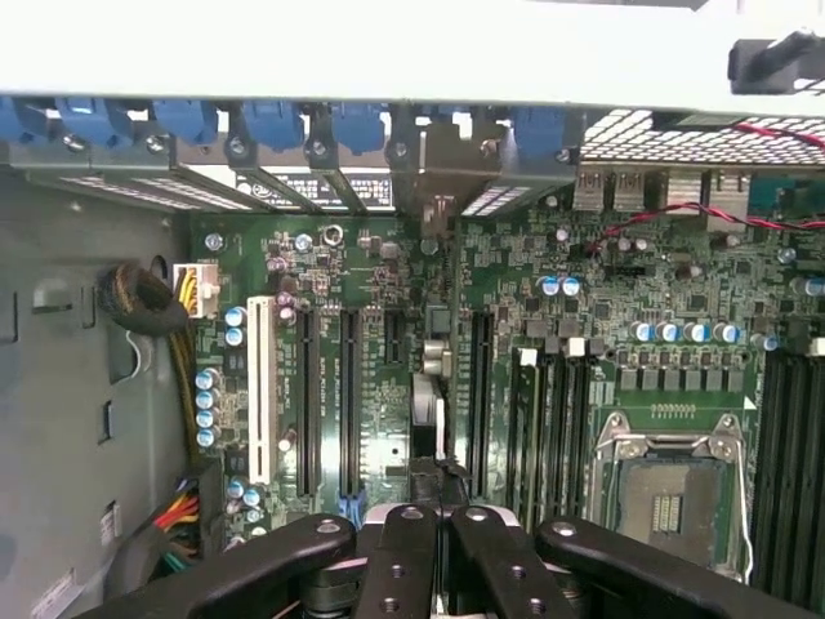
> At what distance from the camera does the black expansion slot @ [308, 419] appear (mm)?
241 millimetres, roughly.
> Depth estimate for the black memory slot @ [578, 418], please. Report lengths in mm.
Its depth is about 244 millimetres.
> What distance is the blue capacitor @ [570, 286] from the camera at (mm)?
Looks like 230 millimetres.
